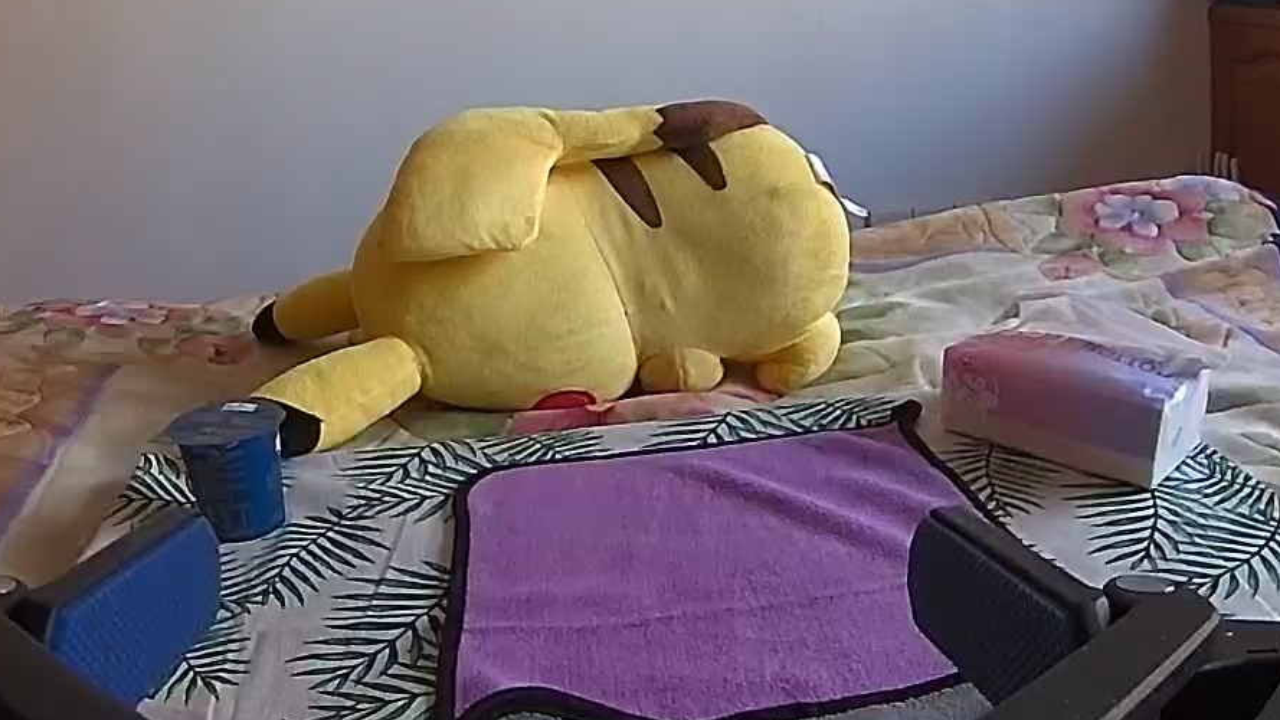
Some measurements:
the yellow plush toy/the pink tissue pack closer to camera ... the pink tissue pack
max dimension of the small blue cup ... 78 millimeters
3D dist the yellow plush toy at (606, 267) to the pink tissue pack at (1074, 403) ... 347 millimeters
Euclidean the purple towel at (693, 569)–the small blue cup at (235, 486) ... 248 millimeters
